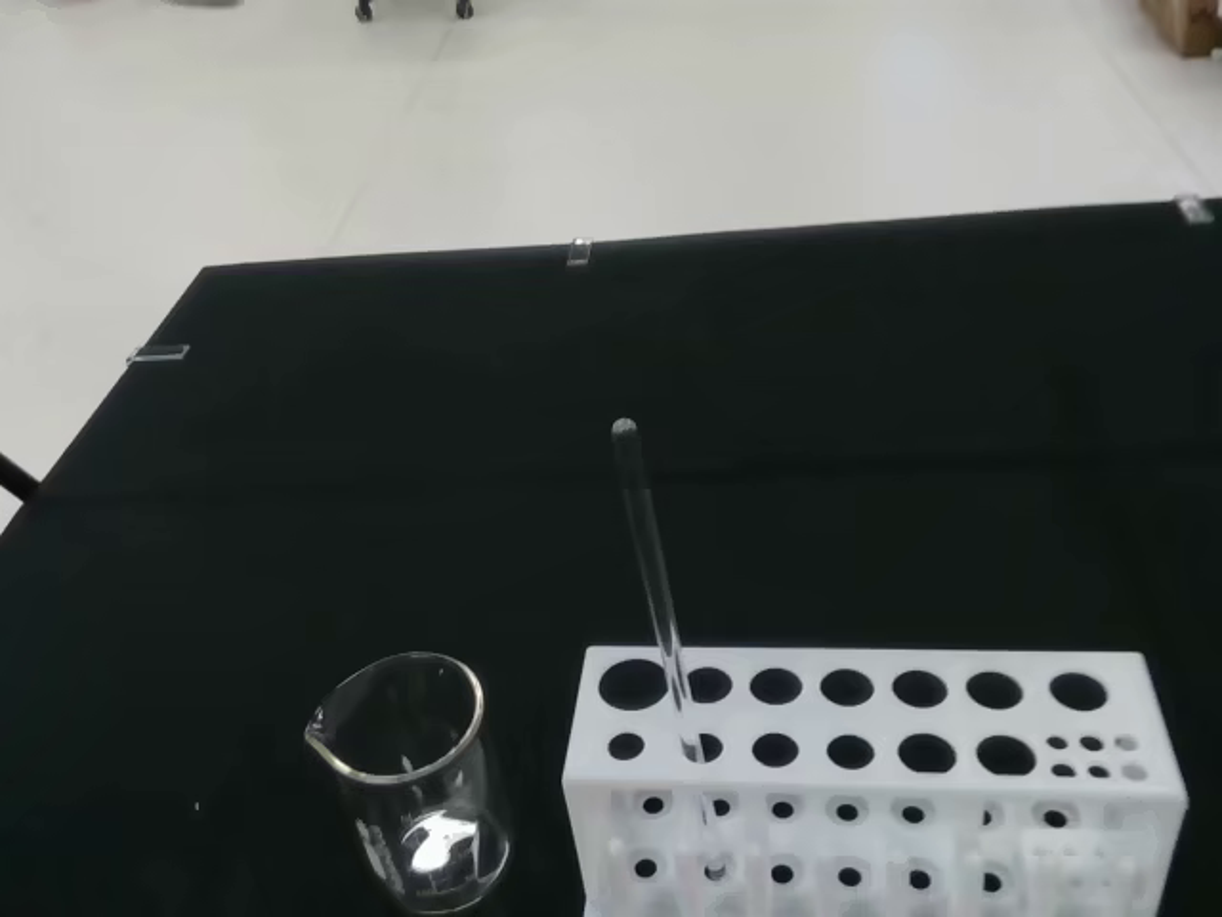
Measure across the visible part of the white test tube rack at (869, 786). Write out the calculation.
Actual span ≈ 22.7 cm
Edge pixels: (562, 781), (1182, 781)
Span in pixels = 1182 − 562 = 620 px
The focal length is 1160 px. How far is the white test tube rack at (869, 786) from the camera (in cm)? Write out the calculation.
Distance = focal length × actual span ÷ span in pixels = 1160 × 22.7 ÷ 620 = 42.5 cm
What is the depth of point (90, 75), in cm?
359.3
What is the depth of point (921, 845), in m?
0.506
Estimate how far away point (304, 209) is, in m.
2.670
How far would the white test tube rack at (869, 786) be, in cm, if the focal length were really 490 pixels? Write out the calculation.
Distance = focal length × actual span ÷ span in pixels = 490 × 22.7 ÷ 620 = 17.9 cm
